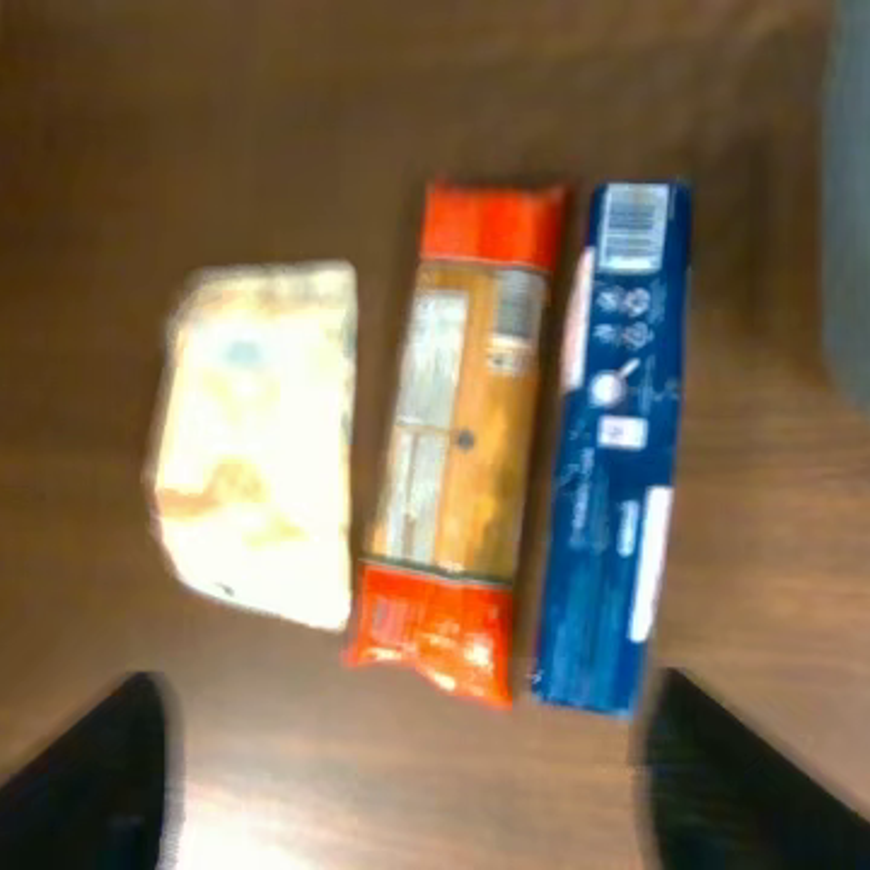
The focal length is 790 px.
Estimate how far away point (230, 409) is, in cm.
51.2
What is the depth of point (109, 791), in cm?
7.3
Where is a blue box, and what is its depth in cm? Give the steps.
Location: (624, 327)
Edge pixels: (591, 709), (638, 185)
Size in pixels = √((638 − 591)² + (709 − 185)²) = 526 px
True size ≈ 26.2 cm
Distance = focal length × true size ÷ size in pixels = 790 × 26.2 ÷ 526 = 39.3 cm
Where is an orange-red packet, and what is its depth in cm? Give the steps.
Location: (443, 547)
Edge pixels: (428, 677), (482, 189)
Size in pixels = √((482 − 428)² + (677 − 189)²) = 491 px
True size ≈ 28.8 cm
Distance = focal length × true size ÷ size in pixels = 790 × 28.8 ÷ 491 = 46.3 cm
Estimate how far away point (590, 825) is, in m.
0.430
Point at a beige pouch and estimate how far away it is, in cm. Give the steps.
Location: (254, 412)
Edge pixels: (247, 608), (254, 267)
Size in pixels = √((254 − 247)² + (608 − 267)²) = 341 px
True size ≈ 23.0 cm
Distance = focal length × true size ÷ size in pixels = 790 × 23.0 ÷ 341 = 53.3 cm
